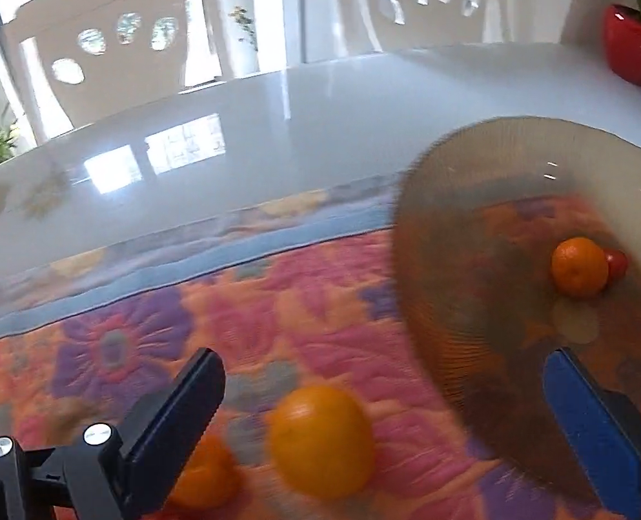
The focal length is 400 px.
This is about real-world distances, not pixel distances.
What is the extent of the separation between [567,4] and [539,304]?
23.58 inches

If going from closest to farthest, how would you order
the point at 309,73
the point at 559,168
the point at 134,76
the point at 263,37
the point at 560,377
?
the point at 560,377, the point at 559,168, the point at 309,73, the point at 134,76, the point at 263,37

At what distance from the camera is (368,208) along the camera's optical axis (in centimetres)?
29.8

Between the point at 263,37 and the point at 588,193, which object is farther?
the point at 263,37

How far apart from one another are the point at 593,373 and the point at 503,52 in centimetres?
50.1

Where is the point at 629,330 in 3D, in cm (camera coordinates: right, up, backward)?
(21.4, -5.4, -21.6)

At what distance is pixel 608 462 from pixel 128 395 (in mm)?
244

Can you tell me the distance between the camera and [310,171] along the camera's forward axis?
13.51 inches

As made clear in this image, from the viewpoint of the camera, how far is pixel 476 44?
0.51 meters

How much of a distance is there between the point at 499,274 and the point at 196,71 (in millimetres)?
566

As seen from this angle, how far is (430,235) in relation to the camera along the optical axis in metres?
0.24

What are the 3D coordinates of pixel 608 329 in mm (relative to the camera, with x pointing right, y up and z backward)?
(195, -51, -220)

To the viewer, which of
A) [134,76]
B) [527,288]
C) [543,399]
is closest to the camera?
[543,399]

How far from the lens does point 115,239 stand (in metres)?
0.31

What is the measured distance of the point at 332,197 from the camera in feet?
1.05

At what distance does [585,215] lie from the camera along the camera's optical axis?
0.27 m

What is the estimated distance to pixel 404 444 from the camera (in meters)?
0.20

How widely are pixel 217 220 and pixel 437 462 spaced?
235mm

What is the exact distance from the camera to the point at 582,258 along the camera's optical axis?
0.22 m

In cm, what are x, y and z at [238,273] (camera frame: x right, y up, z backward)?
(-5.5, -0.9, -26.5)

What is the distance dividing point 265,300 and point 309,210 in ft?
0.29

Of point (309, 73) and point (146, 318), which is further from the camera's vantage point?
point (309, 73)

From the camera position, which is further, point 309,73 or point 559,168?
point 309,73
